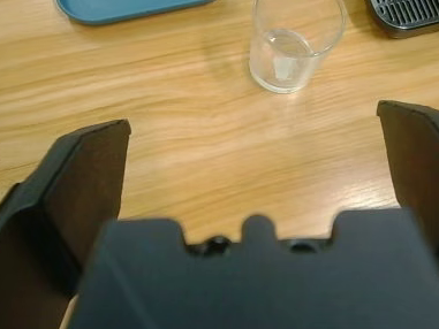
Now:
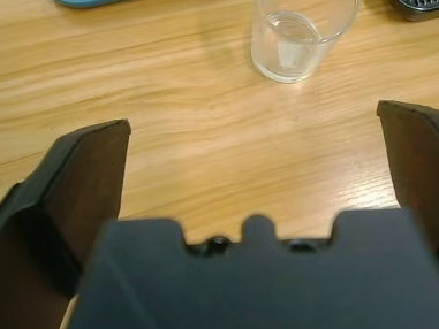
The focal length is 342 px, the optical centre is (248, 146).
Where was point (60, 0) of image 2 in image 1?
[74, 18]
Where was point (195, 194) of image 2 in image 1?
[198, 195]
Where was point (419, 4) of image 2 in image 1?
[402, 23]
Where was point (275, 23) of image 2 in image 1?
[272, 39]
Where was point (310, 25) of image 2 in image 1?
[303, 42]
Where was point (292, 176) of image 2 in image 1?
[287, 179]
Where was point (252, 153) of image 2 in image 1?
[251, 157]
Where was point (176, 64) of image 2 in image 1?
[181, 77]
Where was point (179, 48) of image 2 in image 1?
[183, 62]
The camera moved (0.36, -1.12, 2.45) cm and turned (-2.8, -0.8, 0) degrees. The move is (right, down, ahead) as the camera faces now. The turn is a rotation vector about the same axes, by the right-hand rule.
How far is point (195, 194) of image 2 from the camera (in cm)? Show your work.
Same point in image 1: (198, 195)
Lens distortion: small
With the camera's turn undone = (198, 195) rotated by (2.8, 0.8, 0) degrees = (203, 178)
Shift in y = 178 - 194 = -16 px
Pixels from centre = 178 - 146 = 32 px
Depth = (focal length * move down - pixels from centre * move ahead) / shift = (342 * (-1.12) - 32 * 2.45) / (-16) = (-383.04 - 78.4) / (-16) = -461.44 / (-16) = 28.8 cm
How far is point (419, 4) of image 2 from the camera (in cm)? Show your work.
Same point in image 1: (402, 23)
Lens distortion: small
With the camera's turn undone = (402, 23) rotated by (2.8, 0.8, 0) degrees = (411, 3)
Shift in x = 411 - 419 = -8 px, too small to triangulate
Depth by eye ≈ 30.1 cm
